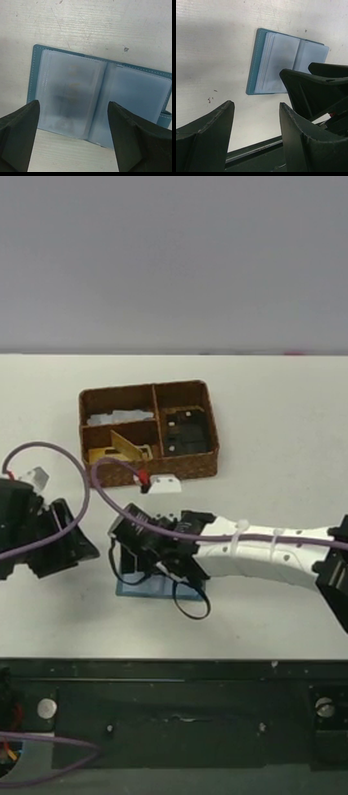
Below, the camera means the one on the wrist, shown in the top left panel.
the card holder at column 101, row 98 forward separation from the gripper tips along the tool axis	1.8 cm
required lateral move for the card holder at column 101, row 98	right
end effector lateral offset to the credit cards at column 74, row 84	right: 0.1 cm
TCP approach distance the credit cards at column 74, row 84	3.0 cm
